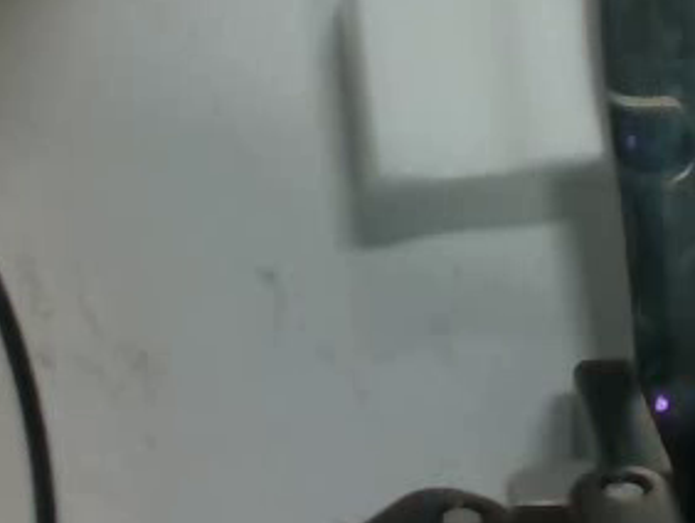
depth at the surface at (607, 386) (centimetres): 17.3
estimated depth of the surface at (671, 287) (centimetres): 18.3
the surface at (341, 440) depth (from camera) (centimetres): 19.8
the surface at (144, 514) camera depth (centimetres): 19.9
